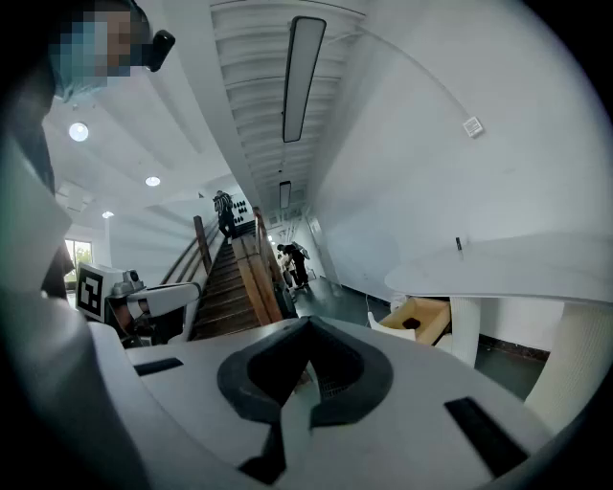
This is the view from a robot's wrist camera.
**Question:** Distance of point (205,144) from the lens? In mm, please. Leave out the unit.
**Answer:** 3146

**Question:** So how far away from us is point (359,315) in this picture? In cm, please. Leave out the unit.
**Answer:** 177.1

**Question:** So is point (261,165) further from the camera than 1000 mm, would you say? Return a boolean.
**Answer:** True

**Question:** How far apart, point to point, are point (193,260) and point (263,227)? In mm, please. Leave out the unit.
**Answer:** 1562

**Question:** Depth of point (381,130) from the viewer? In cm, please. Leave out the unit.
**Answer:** 92.6

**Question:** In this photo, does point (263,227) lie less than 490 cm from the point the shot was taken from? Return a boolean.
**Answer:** True

